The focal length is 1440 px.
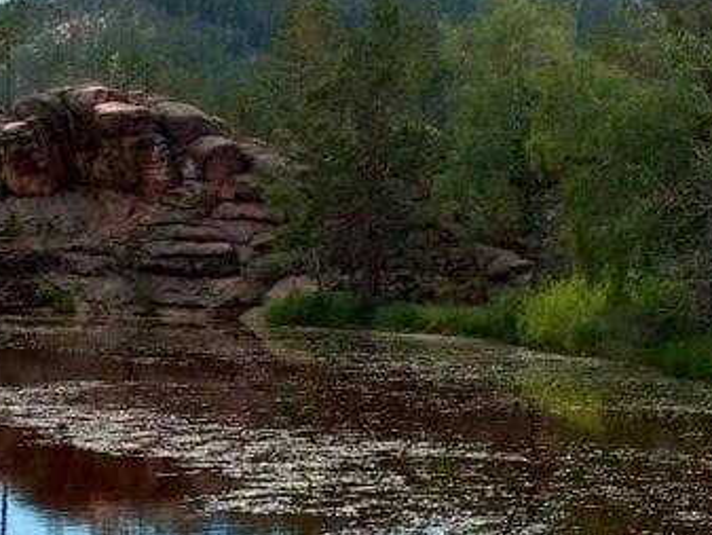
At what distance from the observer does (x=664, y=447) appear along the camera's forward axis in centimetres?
1859

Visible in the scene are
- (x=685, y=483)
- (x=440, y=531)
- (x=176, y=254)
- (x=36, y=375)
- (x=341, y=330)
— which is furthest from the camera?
(x=176, y=254)

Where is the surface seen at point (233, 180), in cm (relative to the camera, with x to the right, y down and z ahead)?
(-502, -352, 5897)

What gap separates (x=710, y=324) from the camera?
30.1 meters

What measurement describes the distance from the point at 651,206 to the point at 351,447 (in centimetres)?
1338

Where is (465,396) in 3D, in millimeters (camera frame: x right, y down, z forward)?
(1865, 2201, 24575)

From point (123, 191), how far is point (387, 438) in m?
43.1

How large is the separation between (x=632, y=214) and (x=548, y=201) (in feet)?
55.7

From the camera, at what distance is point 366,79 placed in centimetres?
4679

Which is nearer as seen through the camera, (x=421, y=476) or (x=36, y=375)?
(x=421, y=476)

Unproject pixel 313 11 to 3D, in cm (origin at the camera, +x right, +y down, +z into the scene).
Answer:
(-183, -1076, 6177)

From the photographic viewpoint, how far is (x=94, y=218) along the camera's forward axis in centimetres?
5986

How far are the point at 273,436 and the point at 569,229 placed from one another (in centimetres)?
1823

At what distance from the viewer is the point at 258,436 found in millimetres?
19061

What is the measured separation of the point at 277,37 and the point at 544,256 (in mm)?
22855

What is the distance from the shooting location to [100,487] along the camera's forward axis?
15155 millimetres

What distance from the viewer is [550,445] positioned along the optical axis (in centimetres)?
1869

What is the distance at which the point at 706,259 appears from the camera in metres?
28.5

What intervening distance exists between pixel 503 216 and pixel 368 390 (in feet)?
78.9

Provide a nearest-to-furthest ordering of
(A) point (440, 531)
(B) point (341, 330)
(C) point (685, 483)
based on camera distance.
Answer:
(A) point (440, 531) < (C) point (685, 483) < (B) point (341, 330)

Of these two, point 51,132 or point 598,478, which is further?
point 51,132

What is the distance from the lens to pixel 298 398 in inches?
942

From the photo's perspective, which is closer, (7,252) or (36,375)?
(36,375)
